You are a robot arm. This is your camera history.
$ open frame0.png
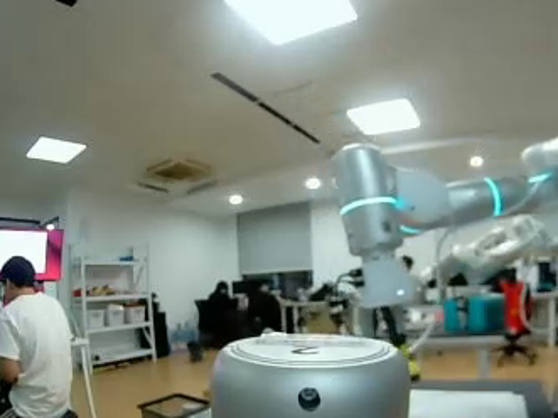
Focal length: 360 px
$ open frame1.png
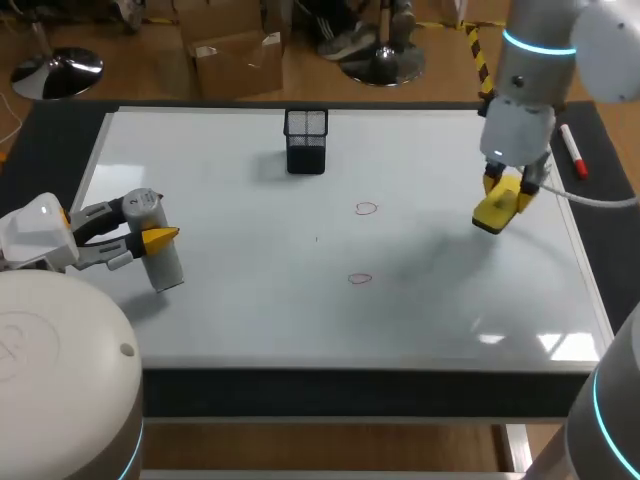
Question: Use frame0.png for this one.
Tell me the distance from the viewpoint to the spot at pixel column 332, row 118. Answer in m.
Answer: 3.47 m

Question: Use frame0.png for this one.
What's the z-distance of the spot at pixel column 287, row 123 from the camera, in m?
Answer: 3.54 m

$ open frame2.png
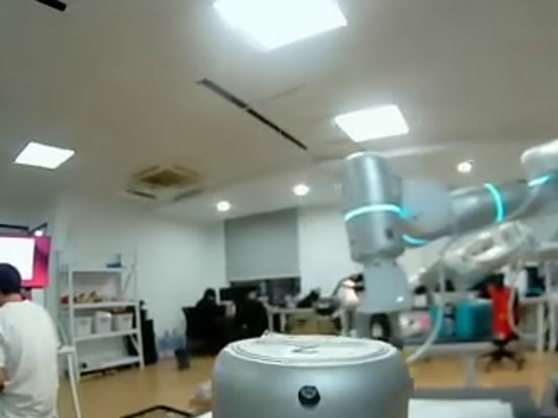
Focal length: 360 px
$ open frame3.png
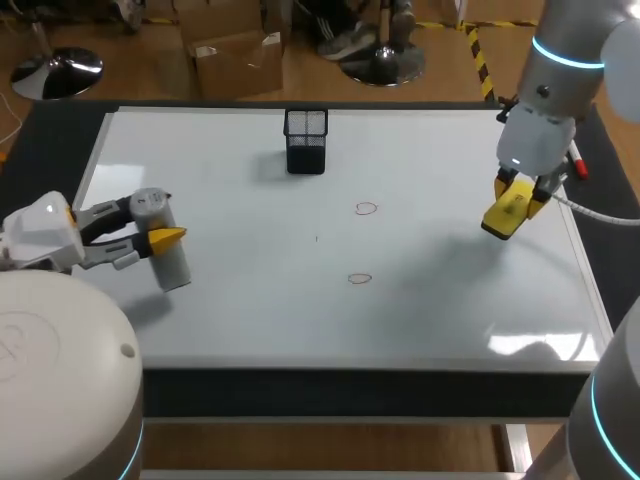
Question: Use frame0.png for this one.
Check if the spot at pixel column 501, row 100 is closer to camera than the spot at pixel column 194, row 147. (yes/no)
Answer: yes

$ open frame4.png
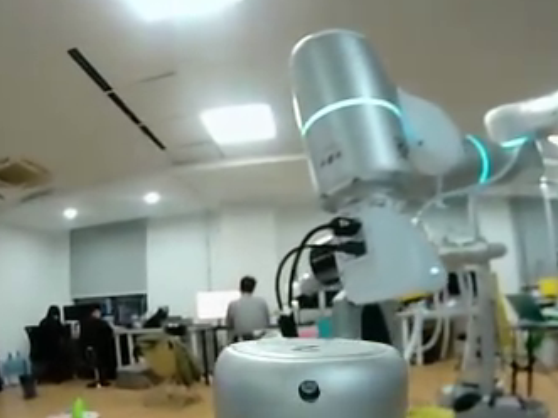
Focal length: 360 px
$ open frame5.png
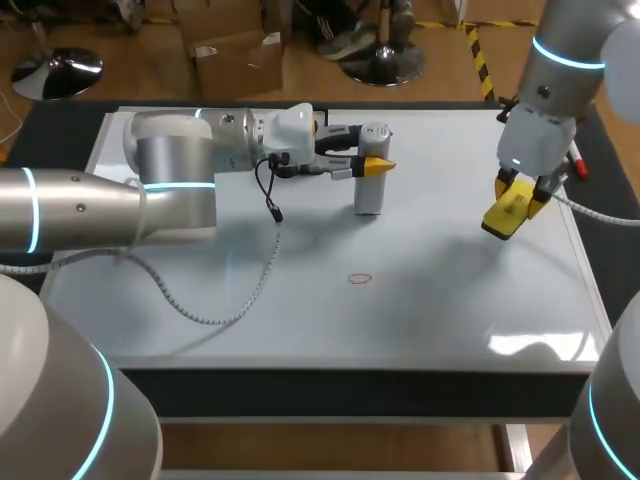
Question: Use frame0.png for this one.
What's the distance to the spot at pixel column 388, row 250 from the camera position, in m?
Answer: 0.56 m

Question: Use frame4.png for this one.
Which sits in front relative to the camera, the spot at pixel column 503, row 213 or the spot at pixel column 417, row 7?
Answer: the spot at pixel column 417, row 7

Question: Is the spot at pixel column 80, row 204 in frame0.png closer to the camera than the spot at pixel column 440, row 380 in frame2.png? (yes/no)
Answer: no

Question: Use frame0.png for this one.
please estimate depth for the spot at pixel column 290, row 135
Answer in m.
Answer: 3.84 m

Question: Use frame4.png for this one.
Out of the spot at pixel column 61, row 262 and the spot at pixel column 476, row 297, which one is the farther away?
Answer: the spot at pixel column 61, row 262

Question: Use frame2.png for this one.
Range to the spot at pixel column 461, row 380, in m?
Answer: 2.70 m

